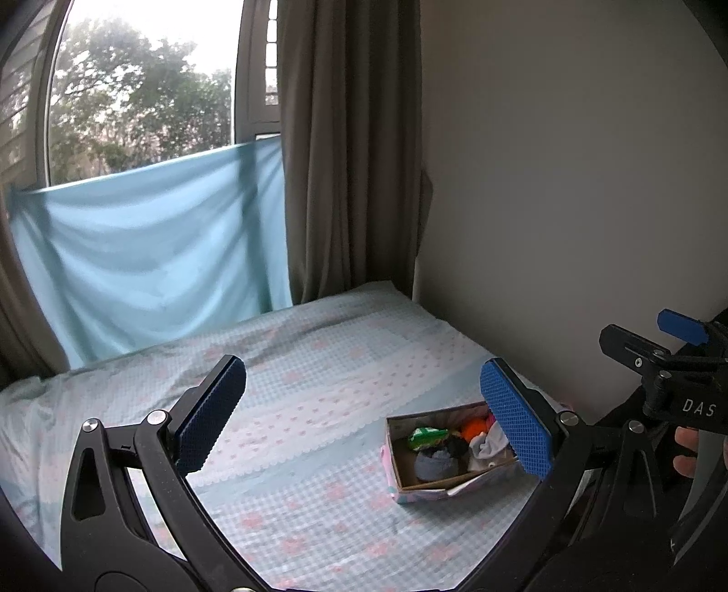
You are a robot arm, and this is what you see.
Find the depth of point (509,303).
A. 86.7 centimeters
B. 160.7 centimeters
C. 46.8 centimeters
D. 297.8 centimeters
A
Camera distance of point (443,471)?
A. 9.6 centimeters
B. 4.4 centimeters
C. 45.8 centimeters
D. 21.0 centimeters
C
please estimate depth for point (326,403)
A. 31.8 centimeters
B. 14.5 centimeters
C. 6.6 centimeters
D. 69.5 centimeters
D
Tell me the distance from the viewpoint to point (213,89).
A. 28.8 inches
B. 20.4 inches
A
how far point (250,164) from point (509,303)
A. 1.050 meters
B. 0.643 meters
A
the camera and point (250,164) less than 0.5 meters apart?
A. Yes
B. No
B
